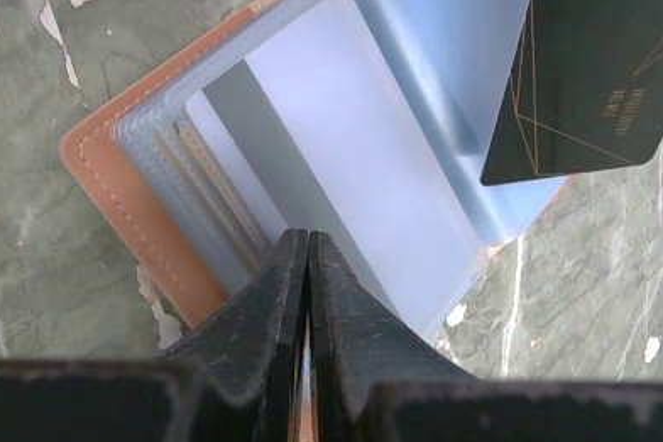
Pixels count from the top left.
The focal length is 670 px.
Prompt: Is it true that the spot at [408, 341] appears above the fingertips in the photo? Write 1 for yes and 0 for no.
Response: 0

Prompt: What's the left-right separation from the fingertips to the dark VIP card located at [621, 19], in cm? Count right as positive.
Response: 6.8

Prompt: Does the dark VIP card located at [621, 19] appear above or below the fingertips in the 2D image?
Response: above

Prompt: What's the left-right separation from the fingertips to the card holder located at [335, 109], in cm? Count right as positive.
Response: 0.4

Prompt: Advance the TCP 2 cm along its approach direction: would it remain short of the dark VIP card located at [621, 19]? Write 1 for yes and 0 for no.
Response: 1

